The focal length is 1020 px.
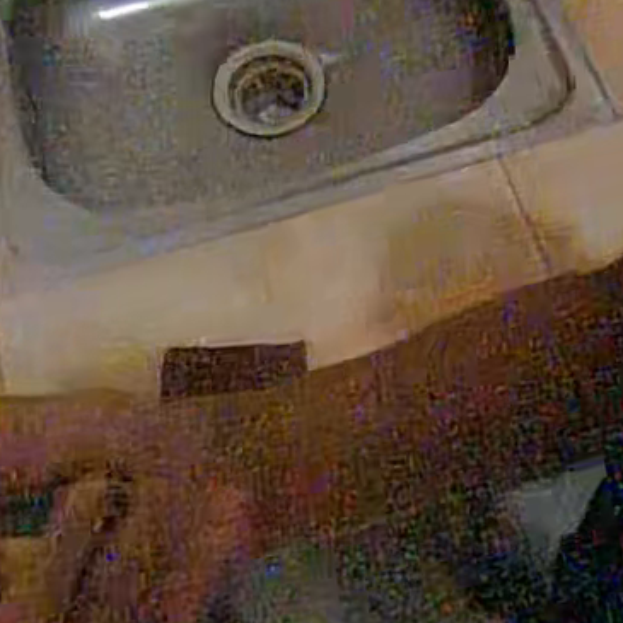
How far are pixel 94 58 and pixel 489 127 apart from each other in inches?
15.35

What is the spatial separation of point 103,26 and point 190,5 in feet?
0.27

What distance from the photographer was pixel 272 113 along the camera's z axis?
964mm

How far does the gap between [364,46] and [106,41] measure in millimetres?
240

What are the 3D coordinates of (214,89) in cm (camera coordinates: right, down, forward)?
(-9.1, -20.9, 94.2)

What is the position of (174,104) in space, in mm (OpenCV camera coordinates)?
(-129, -197, 955)

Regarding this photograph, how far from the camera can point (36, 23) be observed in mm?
914

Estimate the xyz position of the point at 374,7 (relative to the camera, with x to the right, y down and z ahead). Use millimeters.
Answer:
(59, -287, 936)

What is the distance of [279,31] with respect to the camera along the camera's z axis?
3.114ft

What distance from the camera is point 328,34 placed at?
0.94 m

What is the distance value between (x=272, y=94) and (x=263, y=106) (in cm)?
1.4

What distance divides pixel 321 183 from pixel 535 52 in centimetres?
19.9

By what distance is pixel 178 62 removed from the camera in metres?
0.94

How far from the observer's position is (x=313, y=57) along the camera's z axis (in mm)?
951

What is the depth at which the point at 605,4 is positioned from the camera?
772 mm

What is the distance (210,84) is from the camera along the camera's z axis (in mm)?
953

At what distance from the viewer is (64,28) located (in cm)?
92.1
